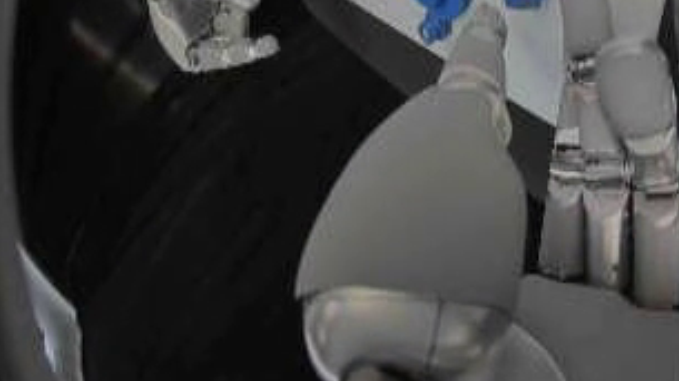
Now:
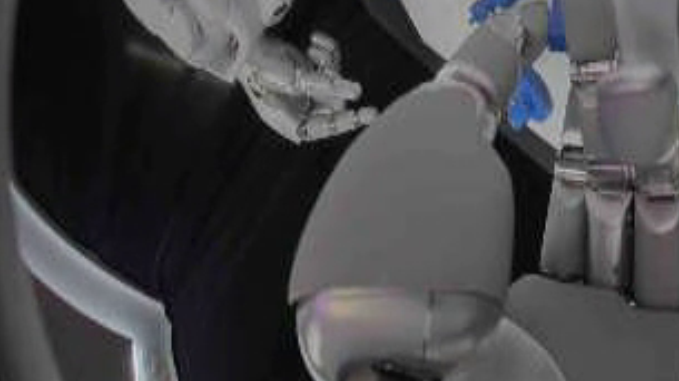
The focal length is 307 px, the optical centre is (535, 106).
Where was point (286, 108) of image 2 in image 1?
[182, 20]
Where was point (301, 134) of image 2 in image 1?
[192, 60]
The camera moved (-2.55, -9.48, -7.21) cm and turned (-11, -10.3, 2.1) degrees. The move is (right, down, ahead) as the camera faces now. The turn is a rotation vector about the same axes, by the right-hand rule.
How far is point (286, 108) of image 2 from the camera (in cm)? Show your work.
In image 1: (182, 20)
Lens distortion: too large to triangulate
Depth: about 28.8 cm
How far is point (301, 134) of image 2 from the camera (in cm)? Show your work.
In image 1: (192, 60)
Lens distortion: too large to triangulate
Depth: about 30.5 cm
